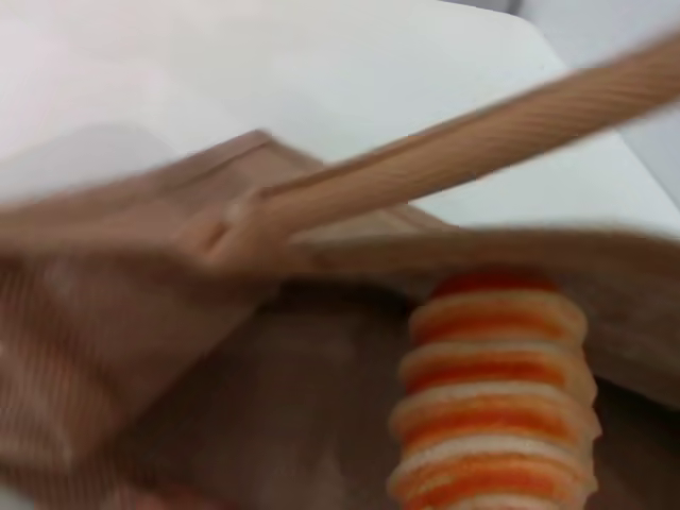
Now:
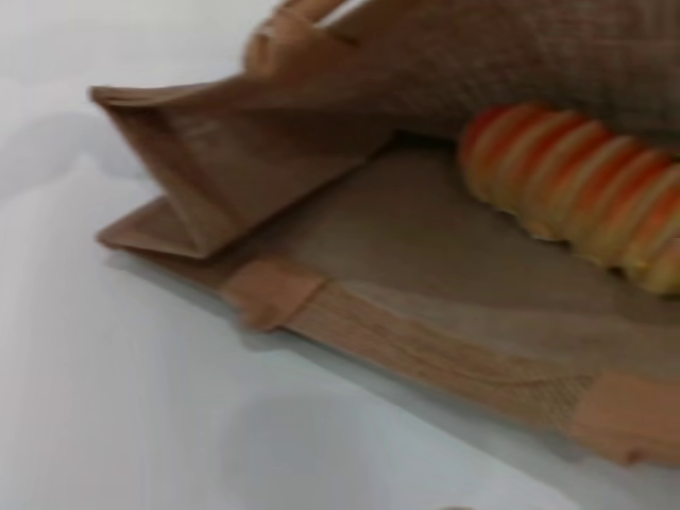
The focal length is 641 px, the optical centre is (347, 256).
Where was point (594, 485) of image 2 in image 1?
out of view
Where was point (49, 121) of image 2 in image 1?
[39, 81]
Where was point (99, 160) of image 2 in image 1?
[79, 146]
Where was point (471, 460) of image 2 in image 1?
out of view
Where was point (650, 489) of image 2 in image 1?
out of view
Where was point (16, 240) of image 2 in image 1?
out of view
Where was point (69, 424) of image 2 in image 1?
out of view
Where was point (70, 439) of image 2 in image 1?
out of view
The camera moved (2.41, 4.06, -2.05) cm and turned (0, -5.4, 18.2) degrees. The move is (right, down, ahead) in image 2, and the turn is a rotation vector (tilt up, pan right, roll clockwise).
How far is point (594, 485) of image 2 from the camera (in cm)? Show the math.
In image 1: out of view, so can't triangulate
Depth ≈ 22.6 cm
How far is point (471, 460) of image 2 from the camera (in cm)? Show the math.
In image 1: out of view, so can't triangulate
Depth ≈ 23.4 cm
